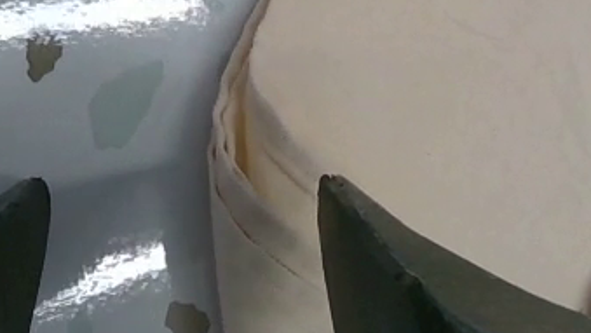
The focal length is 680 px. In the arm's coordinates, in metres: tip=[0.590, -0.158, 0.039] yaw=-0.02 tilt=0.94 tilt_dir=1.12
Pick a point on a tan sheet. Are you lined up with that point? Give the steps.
Tan sheet: pixel (508, 25)
Spot straight below the gripper: (145, 173)
Gap right in the image ~ 0.130 m
Gap up in the image ~ 0.041 m
Image right, in the arm's axes = (cos(yaw), sin(yaw)) = (cos(-0.02), sin(-0.02)) = (1.000, -0.020)
Image up, in the arm's axes = (-sin(yaw), cos(yaw)) = (0.020, 1.000)
Move = gap right * image right + gap up * image up = 0.130 * (1.000, -0.020) + 0.041 * (0.020, 1.000) = (0.131, 0.038) m
New position = tip + move = (0.590, -0.158) + (0.131, 0.038) = (0.721, -0.120) m
Distance to move = sqrt(0.131**2 + 0.038**2) = 0.136 m
Lined up (within 0.02 m)? 0.136 >= 0.02, so no
